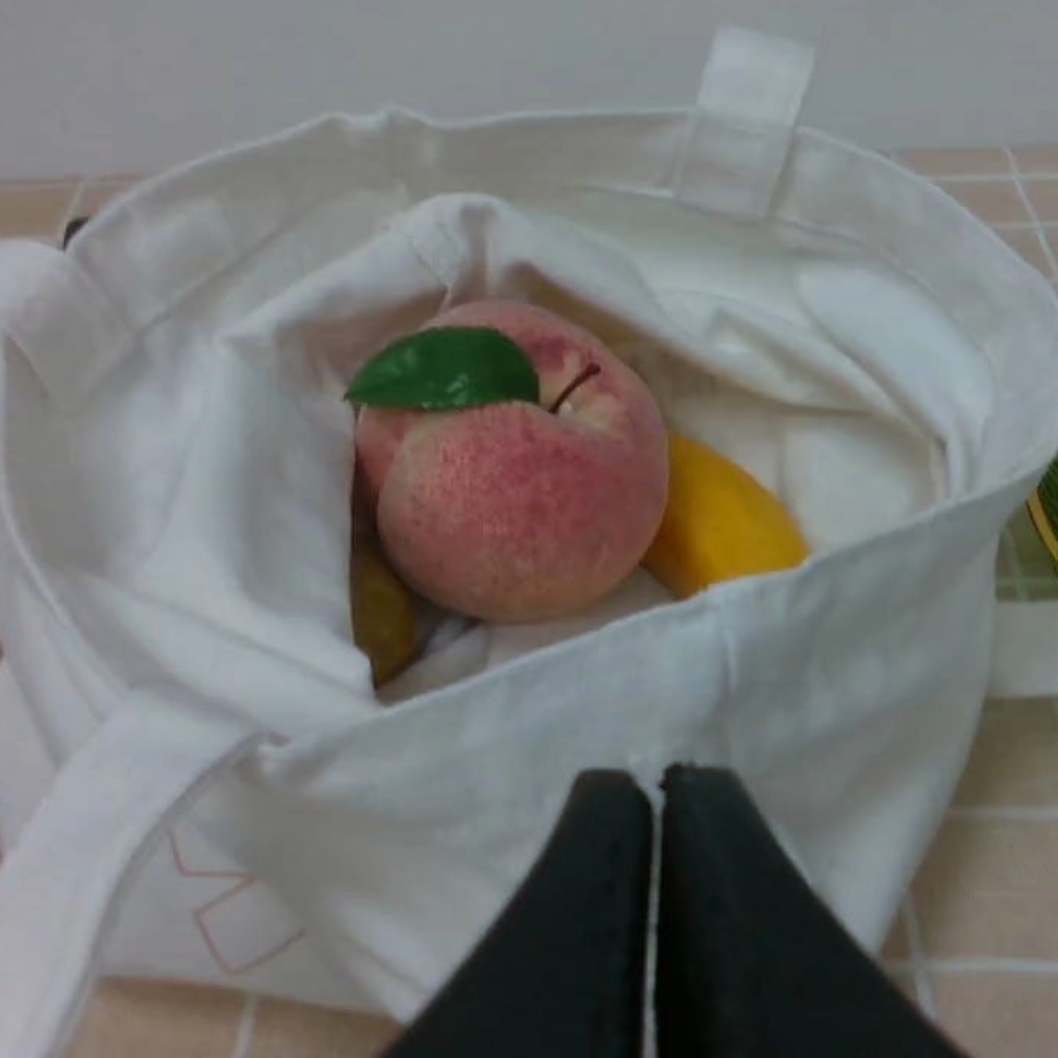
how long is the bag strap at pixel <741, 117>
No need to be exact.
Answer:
4 centimeters
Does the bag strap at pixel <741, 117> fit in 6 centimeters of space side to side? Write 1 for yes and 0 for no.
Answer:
1
